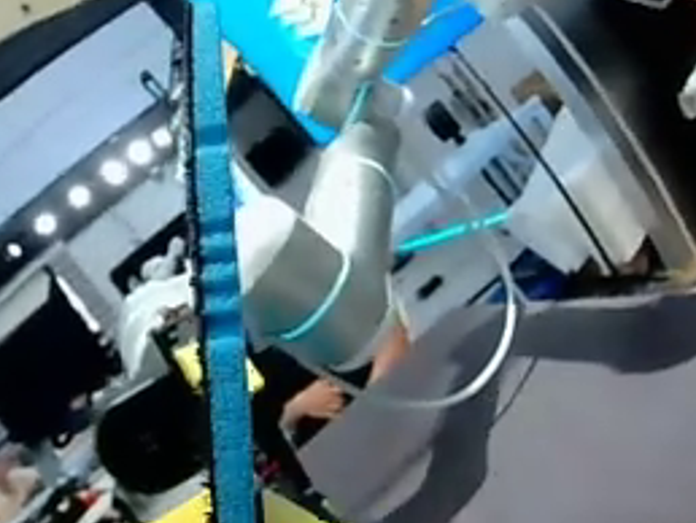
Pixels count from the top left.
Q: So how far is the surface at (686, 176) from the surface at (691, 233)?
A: 0.7 ft.
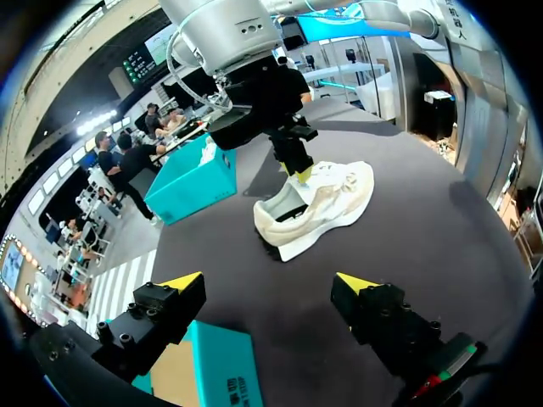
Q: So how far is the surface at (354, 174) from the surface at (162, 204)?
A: 1.9 ft.
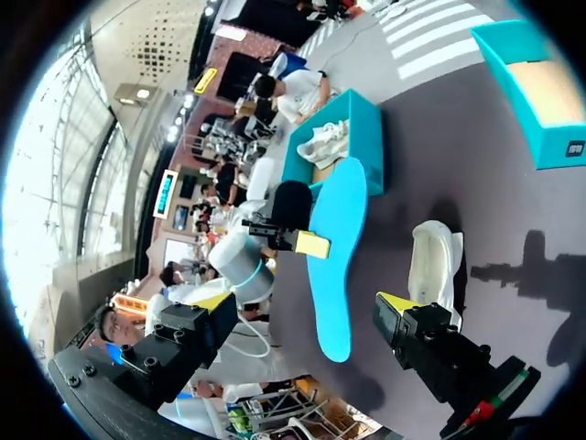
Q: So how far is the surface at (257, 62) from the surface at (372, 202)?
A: 21.9 ft.
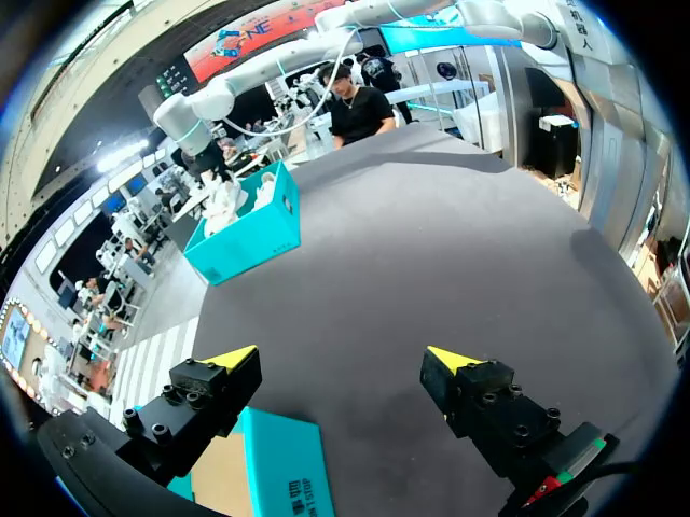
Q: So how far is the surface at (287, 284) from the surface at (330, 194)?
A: 1.1 ft.
